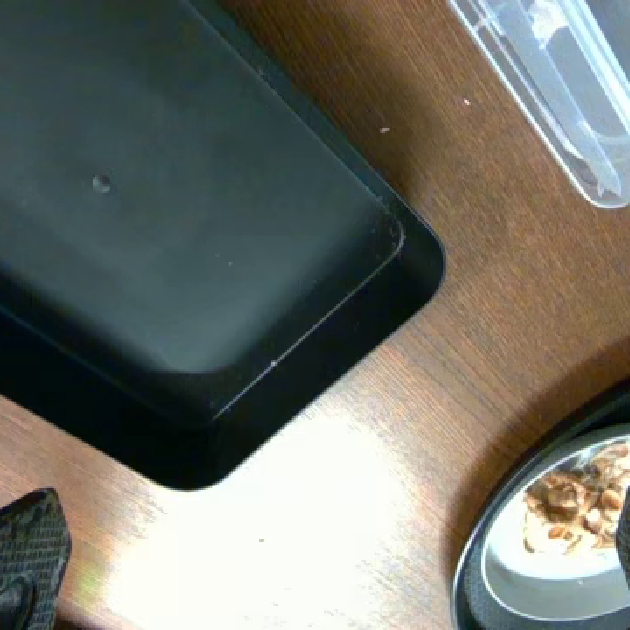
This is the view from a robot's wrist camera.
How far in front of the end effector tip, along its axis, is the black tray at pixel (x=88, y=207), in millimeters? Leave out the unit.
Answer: 180
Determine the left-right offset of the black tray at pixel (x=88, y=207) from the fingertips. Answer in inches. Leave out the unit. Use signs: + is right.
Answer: -4.6
